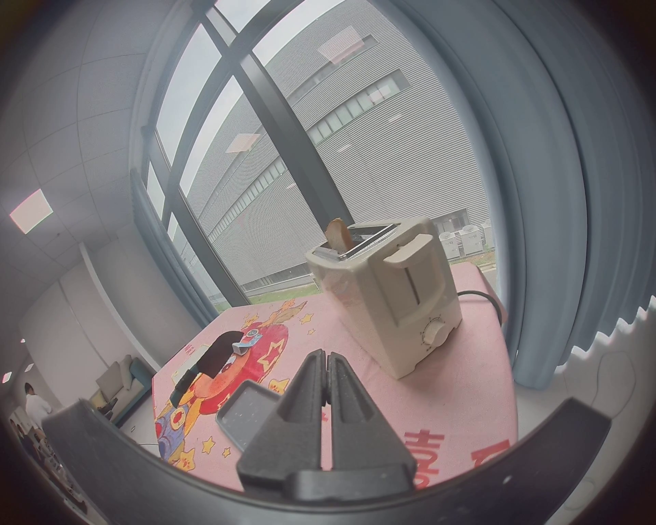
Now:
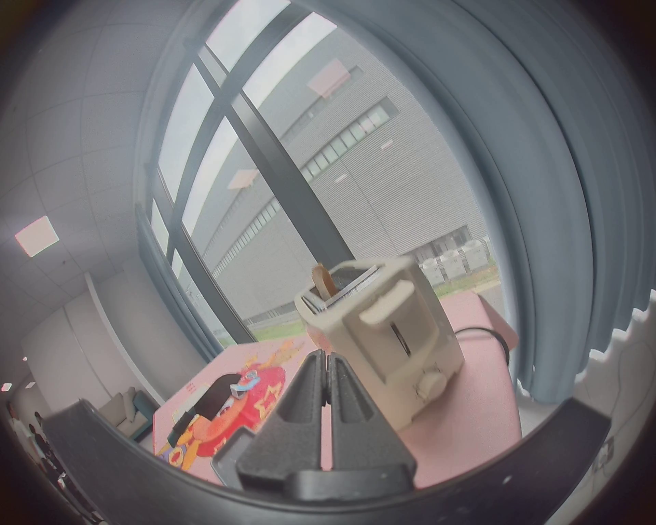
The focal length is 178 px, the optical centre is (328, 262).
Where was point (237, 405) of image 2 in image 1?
[239, 361]
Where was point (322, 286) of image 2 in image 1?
[338, 239]
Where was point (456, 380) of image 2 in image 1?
[455, 335]
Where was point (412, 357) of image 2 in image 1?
[421, 306]
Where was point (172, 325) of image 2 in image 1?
[166, 292]
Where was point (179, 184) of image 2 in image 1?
[178, 147]
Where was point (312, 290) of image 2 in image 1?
[323, 246]
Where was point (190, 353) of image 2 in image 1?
[186, 319]
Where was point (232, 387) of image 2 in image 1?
[233, 344]
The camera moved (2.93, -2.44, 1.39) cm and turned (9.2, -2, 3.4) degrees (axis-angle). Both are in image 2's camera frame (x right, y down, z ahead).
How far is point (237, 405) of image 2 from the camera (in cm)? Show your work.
Match in image 1: (239, 361)
Lens distortion: too large to triangulate
Depth ~ 34.4 cm
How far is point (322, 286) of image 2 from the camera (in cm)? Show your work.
Match in image 1: (338, 239)
Lens distortion: small
With the camera's turn undone = (338, 239) rotated by (-9.2, 2, -3.4) degrees = (344, 267)
Disparity in x = 344 - 322 = 22 px
Pixels from centre = 344 - 328 = 16 px
Depth = (focal length * move right - pixels from centre * move ahead) / disparity = (178 * 2.93 - 16 * 1.39) / 22 = (521.54 - 22.24) / 22 = 499.3 / 22 = 22.7 cm
